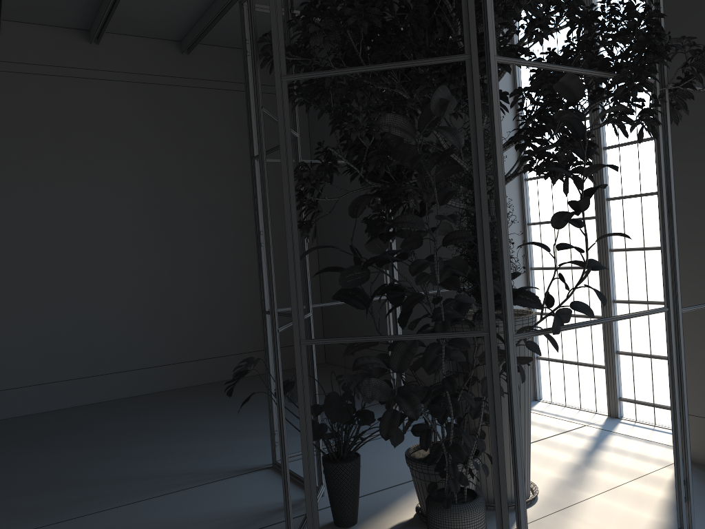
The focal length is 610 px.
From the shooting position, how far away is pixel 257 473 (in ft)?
14.3

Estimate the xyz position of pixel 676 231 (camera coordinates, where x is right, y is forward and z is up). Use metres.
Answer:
(1.61, 3.04, 0.16)

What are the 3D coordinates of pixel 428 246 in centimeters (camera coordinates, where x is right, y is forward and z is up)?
(81, 649, 19)

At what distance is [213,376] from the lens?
780 centimetres

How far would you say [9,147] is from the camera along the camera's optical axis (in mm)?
6667

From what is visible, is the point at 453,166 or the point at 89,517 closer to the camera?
the point at 453,166

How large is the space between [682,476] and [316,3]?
3126mm

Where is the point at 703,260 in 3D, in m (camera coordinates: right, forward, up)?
(2.21, 3.84, 0.03)

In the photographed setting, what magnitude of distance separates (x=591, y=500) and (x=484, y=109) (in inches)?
90.8

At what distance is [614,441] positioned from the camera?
177 inches

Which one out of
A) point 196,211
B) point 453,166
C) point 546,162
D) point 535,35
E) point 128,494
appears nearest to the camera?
point 546,162

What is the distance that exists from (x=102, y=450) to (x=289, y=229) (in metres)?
3.68

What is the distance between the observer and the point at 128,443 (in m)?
5.34

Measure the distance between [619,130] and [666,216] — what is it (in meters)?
2.17

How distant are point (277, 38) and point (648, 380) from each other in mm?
3982

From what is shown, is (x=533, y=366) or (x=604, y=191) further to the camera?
(x=533, y=366)

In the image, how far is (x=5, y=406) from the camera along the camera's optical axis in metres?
6.60

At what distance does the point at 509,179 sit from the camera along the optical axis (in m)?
3.40

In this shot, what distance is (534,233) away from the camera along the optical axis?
572cm

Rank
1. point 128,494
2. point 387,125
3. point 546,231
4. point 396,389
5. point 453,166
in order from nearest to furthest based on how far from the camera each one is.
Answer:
point 387,125
point 396,389
point 453,166
point 128,494
point 546,231

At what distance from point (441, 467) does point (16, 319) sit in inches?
218

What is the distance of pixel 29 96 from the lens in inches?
267

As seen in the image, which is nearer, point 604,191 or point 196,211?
point 604,191
